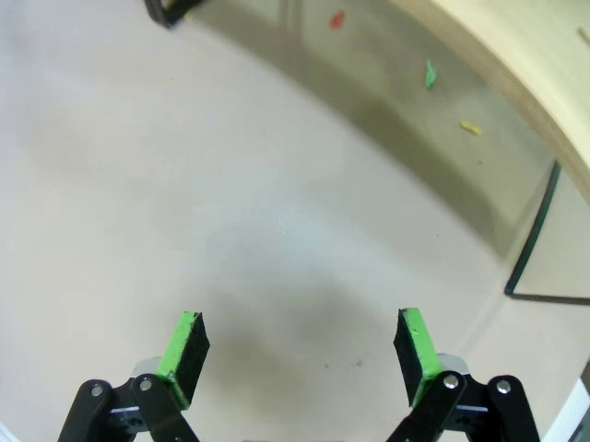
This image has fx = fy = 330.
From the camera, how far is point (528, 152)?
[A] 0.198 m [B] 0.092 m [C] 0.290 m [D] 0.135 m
C
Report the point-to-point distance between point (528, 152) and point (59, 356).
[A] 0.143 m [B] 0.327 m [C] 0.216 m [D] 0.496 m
D
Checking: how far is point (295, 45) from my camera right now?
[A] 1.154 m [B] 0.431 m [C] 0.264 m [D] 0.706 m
C
